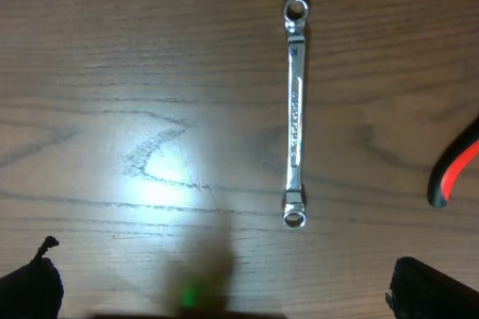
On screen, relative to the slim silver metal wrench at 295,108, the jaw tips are lower.
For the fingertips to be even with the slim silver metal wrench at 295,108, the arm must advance 0.16 m.
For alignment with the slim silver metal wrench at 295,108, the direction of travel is right.
